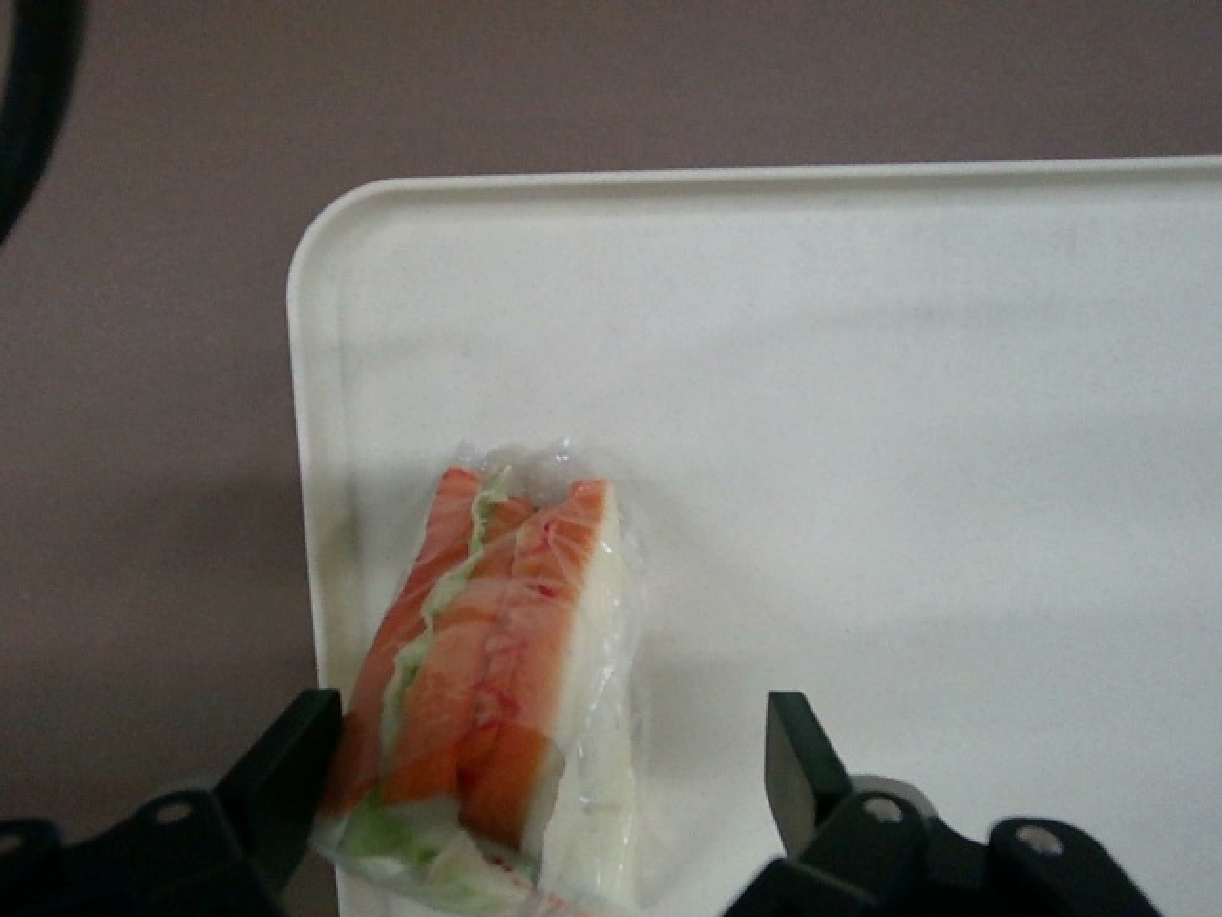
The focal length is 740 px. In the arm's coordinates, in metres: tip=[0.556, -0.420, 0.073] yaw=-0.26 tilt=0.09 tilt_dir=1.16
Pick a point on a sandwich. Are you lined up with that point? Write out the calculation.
Sandwich: at (503, 671)
Where the gripper would land: (561, 705)
Error right in the image: about -0.011 m
Error up in the image: about 0.011 m
Image right, in the arm's axes = (cos(yaw), sin(yaw)) = (cos(-0.26), sin(-0.26)) = (0.966, -0.257)
Image up, in the arm's axes = (-sin(yaw), cos(yaw)) = (0.257, 0.966)
Move = error right * image right + error up * image up = -0.011 * (0.966, -0.257) + 0.011 * (0.257, 0.966) = (-0.008, 0.013) m
New position = tip + move = (0.556, -0.420) + (-0.008, 0.013) = (0.548, -0.407) m
Distance to move = sqrt((-0.008)^2 + 0.013^2) = 0.015 m
Lined up (within 0.02 m)? 0.015 < 0.02, so yes
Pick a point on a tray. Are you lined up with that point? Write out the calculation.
Tray: at (915, 383)
Where the gripper would land: (561, 705)
Error right in the image: about 0.106 m
Error up in the image: about 0.073 m
Image right, in the arm's axes = (cos(yaw), sin(yaw)) = (cos(-0.26), sin(-0.26)) = (0.966, -0.257)
Image up, in the arm's axes = (-sin(yaw), cos(yaw)) = (0.257, 0.966)
Move = error right * image right + error up * image up = 0.106 * (0.966, -0.257) + 0.073 * (0.257, 0.966) = (0.121, 0.043) m
New position = tip + move = (0.556, -0.420) + (0.121, 0.043) = (0.677, -0.377) m
Distance to move = sqrt(0.121^2 + 0.043^2) = 0.128 m
Lined up (within 0.02 m)? 0.128 >= 0.02, so no
